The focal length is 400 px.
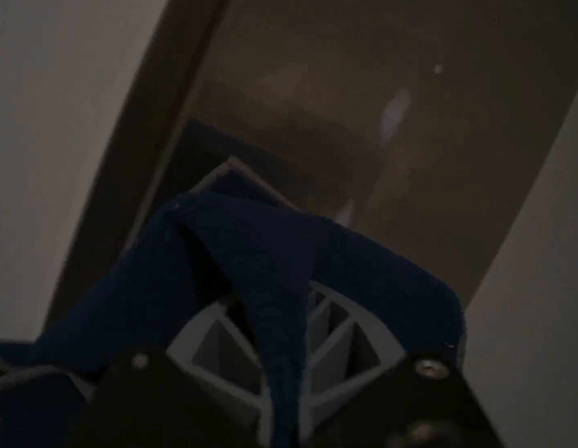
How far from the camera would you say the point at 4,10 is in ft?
0.532

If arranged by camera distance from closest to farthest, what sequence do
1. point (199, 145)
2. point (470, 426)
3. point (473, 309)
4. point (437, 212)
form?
point (470, 426) < point (199, 145) < point (437, 212) < point (473, 309)

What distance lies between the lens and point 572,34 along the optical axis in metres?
0.280

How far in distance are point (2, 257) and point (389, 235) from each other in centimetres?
24.2

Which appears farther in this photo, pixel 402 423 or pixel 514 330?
pixel 514 330

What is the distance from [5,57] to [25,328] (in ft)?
0.536

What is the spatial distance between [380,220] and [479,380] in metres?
0.240

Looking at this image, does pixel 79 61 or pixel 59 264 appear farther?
pixel 59 264

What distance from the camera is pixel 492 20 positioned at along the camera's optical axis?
0.235m

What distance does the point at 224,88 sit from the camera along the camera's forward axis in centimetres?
17.9

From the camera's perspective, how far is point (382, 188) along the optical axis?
0.823ft

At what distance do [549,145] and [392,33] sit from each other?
211mm

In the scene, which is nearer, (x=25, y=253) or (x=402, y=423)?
(x=402, y=423)

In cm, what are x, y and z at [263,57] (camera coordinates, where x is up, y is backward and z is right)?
(7.9, -18.0, -1.2)

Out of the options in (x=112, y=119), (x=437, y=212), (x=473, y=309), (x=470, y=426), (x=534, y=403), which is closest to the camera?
(x=470, y=426)

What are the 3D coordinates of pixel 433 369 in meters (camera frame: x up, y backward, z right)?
(-0.029, -0.077, 0.028)

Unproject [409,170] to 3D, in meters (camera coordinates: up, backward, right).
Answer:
(0.034, -0.255, 0.079)

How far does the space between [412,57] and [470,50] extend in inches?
1.99

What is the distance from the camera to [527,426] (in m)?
0.427

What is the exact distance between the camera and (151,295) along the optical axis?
0.112m

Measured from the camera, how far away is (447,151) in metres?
0.265

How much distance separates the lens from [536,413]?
42.3 centimetres
